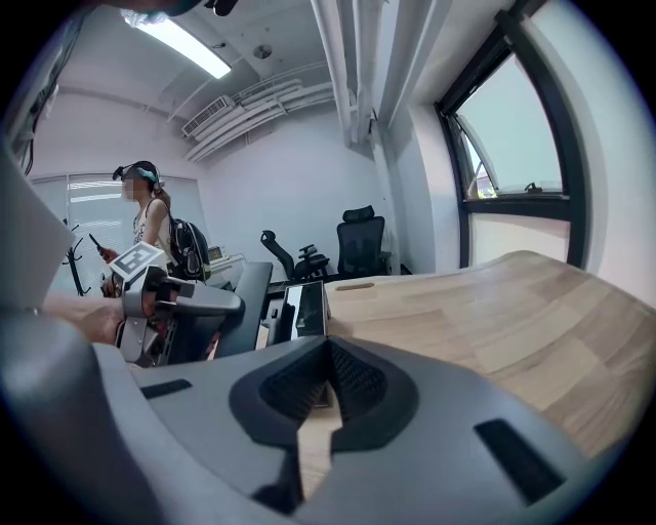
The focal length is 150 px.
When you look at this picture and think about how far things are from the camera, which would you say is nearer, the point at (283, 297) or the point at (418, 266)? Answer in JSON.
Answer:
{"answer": "point at (283, 297)"}
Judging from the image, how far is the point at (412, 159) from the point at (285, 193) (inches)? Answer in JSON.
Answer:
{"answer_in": 68.3}
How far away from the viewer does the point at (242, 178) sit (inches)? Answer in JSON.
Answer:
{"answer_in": 86.3}
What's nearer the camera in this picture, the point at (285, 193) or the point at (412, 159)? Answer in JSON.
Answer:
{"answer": "point at (412, 159)"}
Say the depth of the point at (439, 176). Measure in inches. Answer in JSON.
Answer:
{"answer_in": 36.7}
